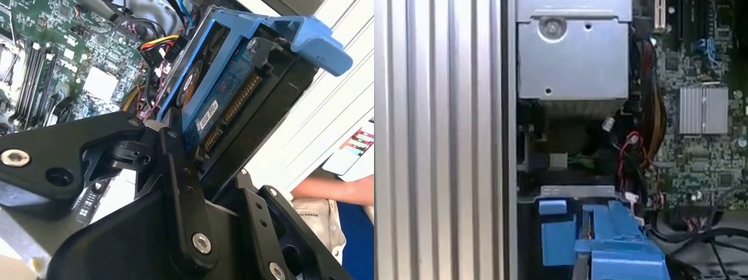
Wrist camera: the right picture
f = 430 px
the depth at the surface at (x=568, y=12)?
Answer: 24.9 cm.
the depth at the surface at (x=375, y=31)?
Answer: 41.8 cm.
the depth at the surface at (x=481, y=273)?
Answer: 41.4 cm.
